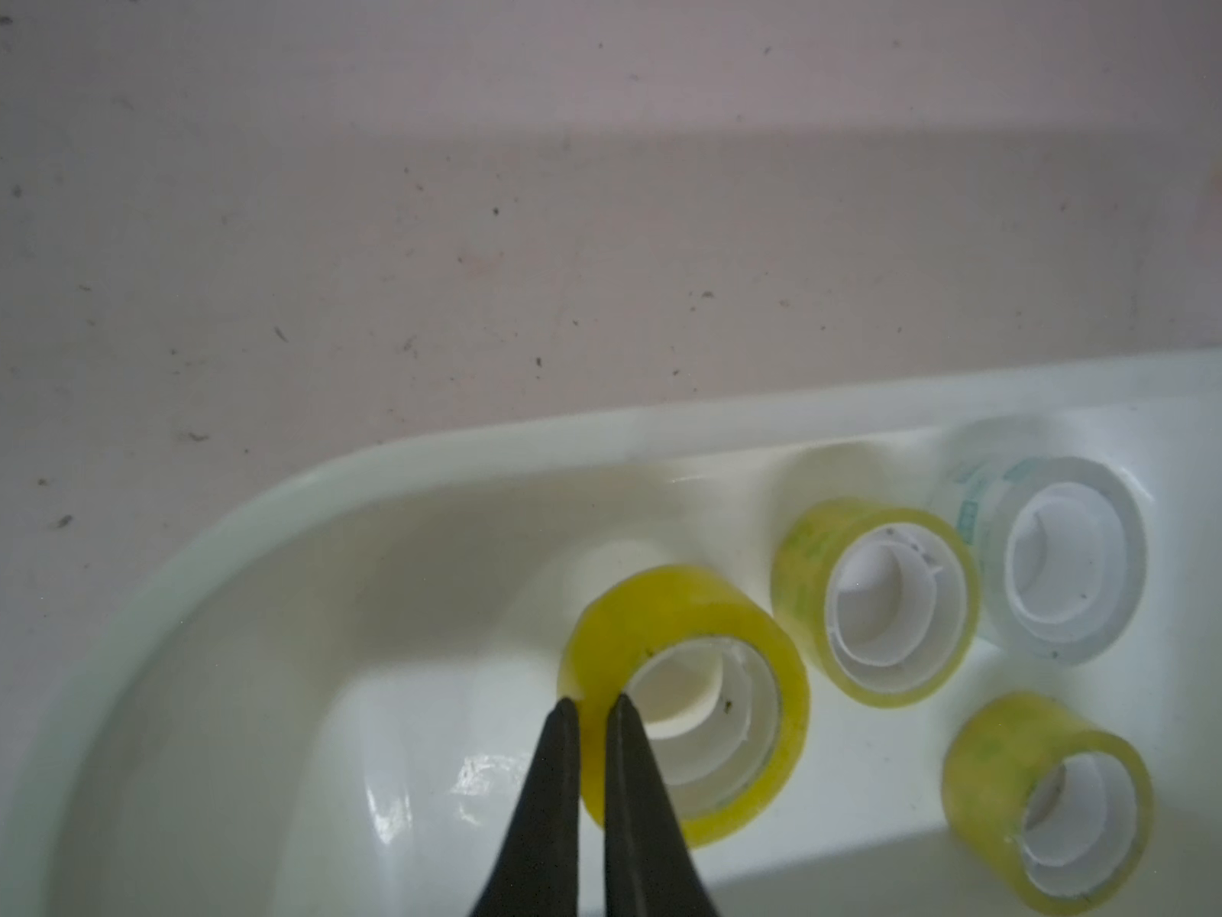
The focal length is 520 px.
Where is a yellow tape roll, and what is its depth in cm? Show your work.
Location: (673, 641)
Opposite edges: (579, 728), (805, 678)
Apparent span = sqrt((805 - 579)^2 + (728 - 678)^2) = 231 px
Actual span ≈ 4.4 cm
Depth = focal length * actual span / apparent span = 520 * 4.4 / 231 = 9.9 cm
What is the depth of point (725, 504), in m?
0.123
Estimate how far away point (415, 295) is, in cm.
11.2
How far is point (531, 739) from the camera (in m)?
0.120
